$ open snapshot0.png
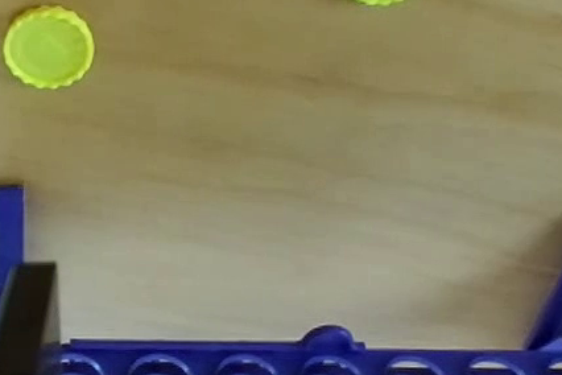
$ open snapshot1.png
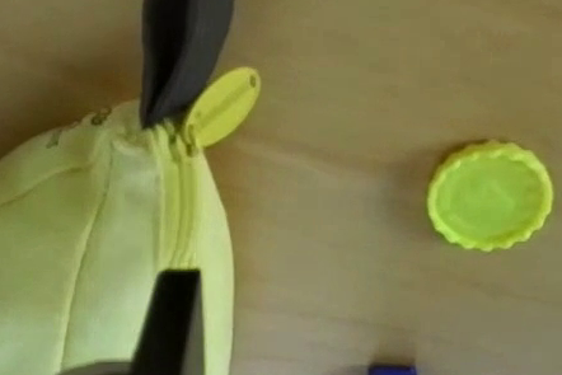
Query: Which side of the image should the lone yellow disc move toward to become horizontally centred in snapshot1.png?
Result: left
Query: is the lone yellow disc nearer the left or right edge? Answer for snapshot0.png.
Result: left
